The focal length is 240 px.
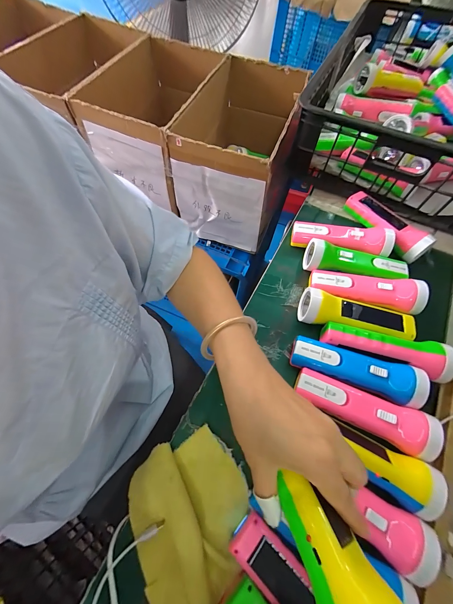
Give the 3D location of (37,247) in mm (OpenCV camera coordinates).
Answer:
(-129, -37, 166)

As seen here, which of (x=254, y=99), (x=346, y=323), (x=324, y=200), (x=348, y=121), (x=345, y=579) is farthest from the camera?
(x=254, y=99)

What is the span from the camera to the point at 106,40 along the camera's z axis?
0.65 m

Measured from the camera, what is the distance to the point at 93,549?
0.56 metres

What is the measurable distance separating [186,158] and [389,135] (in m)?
0.35

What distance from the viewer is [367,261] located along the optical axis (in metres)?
0.40

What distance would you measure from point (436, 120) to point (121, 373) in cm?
81.3

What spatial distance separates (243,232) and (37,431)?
53.1cm

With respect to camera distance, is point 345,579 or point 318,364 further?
point 318,364

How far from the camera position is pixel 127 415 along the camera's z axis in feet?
1.29

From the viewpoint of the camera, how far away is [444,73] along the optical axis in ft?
1.98

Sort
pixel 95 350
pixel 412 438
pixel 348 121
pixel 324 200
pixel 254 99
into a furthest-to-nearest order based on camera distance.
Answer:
pixel 254 99 → pixel 324 200 → pixel 348 121 → pixel 412 438 → pixel 95 350

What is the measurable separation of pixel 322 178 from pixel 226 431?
0.53 m

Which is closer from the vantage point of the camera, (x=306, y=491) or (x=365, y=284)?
(x=306, y=491)

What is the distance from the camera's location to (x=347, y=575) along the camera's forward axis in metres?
0.15

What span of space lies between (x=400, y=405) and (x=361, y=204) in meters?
0.35

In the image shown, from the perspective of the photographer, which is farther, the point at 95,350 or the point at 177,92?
the point at 177,92

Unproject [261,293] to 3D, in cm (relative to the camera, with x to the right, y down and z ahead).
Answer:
(5.8, -1.4, 40.8)

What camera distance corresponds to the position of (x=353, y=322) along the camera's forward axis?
1.145ft

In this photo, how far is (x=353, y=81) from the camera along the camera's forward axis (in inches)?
22.56

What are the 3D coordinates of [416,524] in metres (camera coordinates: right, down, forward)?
(0.194, 0.226, 0.247)

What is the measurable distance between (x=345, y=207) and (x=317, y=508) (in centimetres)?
47.9

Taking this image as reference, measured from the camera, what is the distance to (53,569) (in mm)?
464
